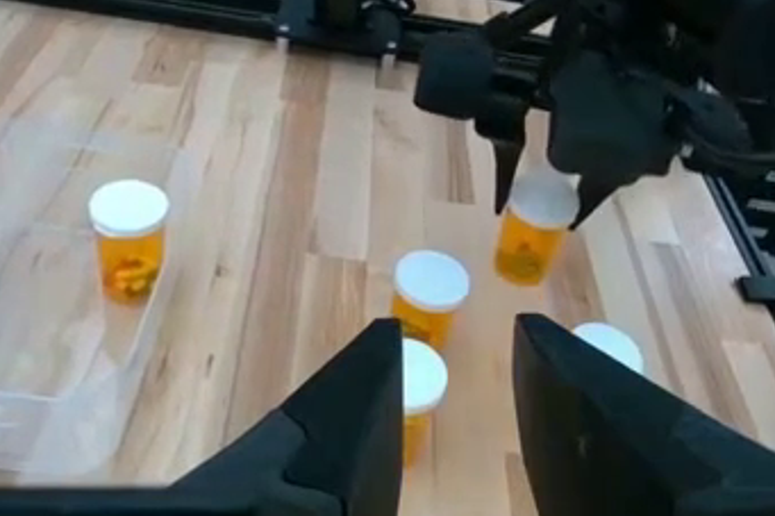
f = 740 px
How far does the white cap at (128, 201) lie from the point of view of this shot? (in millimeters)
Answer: 440 millimeters
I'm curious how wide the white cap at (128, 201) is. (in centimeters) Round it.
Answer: 4 centimeters
